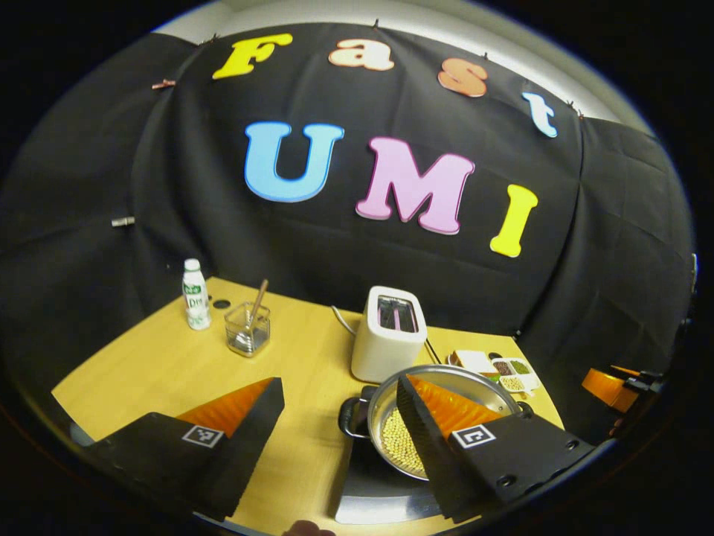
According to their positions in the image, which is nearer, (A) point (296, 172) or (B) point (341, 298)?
(A) point (296, 172)

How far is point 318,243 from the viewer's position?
2.685 ft

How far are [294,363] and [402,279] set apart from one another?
51.1 centimetres

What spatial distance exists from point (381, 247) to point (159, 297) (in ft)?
3.12

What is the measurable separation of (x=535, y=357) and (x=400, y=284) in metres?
0.81

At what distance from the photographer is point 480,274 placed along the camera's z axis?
2.712 feet

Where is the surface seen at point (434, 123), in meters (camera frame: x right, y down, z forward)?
(0.265, -0.549, 0.635)

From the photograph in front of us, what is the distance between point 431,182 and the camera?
715 mm

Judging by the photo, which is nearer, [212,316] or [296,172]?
[212,316]

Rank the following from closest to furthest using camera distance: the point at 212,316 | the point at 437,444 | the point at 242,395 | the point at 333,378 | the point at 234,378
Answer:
1. the point at 437,444
2. the point at 242,395
3. the point at 234,378
4. the point at 333,378
5. the point at 212,316

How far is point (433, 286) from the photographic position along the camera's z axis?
0.85m

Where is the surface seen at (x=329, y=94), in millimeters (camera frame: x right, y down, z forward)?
(-82, -666, 606)

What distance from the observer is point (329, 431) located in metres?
0.33

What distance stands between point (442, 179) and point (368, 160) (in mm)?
249

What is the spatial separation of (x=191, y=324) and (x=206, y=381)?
19.6 centimetres

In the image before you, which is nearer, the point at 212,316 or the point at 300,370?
the point at 300,370

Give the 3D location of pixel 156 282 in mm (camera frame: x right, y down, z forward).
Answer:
(-844, 64, 753)

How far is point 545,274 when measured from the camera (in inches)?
32.01

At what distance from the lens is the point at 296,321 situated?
66.7 centimetres

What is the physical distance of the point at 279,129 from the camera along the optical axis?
2.152ft

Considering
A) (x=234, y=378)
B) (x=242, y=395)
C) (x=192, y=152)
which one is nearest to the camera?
(x=242, y=395)

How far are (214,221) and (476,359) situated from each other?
978mm

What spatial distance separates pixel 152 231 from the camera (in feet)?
2.40
